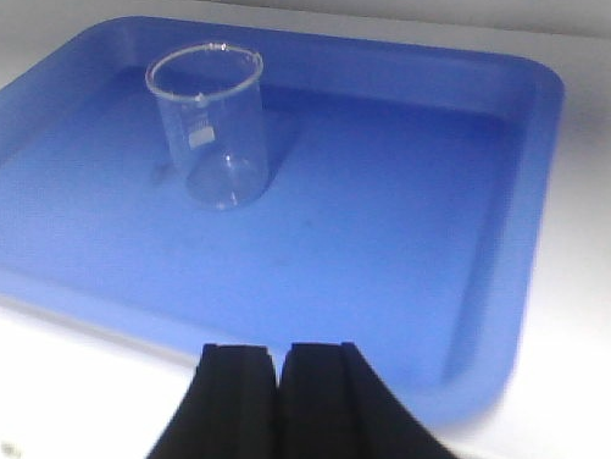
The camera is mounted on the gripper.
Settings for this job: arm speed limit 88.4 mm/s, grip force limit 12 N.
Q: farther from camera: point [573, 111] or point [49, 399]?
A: point [573, 111]
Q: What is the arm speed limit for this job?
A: The arm speed limit is 88.4 mm/s.
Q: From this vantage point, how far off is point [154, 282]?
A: 287 mm
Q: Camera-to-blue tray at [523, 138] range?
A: 323 mm
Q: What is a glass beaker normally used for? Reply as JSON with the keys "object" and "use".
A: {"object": "beaker", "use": "holding, mixing or heating liquids in a lab"}
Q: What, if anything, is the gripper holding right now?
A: The gripper isn't holding anything.
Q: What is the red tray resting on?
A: The tray is blue, not red, and it rests on a whitish surface.
